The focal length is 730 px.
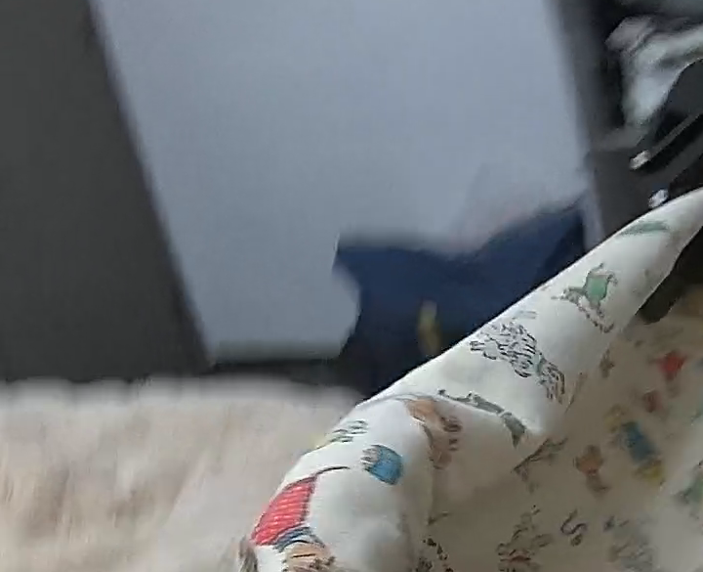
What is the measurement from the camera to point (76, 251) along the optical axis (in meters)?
2.40

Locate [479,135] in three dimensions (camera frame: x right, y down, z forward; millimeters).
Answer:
(351, -420, 1996)

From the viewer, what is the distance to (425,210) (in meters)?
2.18

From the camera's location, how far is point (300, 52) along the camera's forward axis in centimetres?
219.5

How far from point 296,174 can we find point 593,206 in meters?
1.21

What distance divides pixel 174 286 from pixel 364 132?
3.327 ft

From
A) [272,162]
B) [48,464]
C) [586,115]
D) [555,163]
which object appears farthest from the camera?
[272,162]

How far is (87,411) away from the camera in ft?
2.31

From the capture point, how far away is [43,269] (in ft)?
7.48

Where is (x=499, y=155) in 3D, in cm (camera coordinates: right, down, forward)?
(40.3, -36.3, 198.8)

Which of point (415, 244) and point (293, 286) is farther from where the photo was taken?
point (293, 286)

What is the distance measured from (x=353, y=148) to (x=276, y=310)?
70.3 centimetres

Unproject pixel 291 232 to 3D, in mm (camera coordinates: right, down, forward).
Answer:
(-200, -181, 2472)

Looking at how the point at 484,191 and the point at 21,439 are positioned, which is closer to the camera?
the point at 21,439

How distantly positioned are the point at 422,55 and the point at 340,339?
1015 mm

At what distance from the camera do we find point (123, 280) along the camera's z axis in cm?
255.1

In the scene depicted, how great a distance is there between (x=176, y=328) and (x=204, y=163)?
63.3cm

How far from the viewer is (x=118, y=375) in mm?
2481

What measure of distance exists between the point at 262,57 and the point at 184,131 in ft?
1.46

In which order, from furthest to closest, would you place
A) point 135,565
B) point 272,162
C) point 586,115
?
1. point 272,162
2. point 586,115
3. point 135,565

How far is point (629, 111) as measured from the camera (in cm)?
135.6

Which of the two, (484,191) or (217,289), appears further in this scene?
(217,289)

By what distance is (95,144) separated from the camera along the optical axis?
8.195 ft
